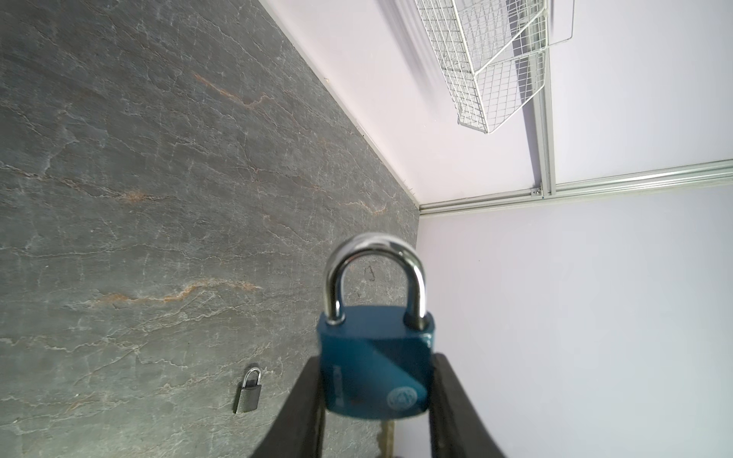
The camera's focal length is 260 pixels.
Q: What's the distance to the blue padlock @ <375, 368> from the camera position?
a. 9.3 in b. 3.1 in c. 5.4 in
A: b
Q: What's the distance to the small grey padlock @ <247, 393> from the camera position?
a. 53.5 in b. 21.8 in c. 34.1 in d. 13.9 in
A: d
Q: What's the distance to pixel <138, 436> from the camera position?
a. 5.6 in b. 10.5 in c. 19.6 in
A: b
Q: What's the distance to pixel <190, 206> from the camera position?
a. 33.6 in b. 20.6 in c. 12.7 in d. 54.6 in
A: c
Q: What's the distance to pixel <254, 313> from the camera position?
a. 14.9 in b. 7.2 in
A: a
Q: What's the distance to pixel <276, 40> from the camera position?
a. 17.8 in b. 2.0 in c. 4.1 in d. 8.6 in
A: a
